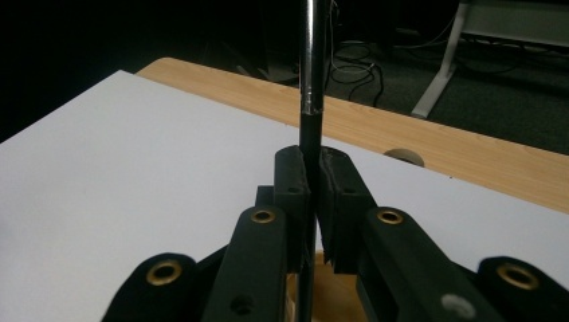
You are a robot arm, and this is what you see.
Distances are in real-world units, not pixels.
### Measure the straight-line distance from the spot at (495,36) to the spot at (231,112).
1.400 m

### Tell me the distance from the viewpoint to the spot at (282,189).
0.079 m

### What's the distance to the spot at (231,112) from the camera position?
0.422 m

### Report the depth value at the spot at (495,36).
1.272 m

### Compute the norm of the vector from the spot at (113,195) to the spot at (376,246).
0.359 m

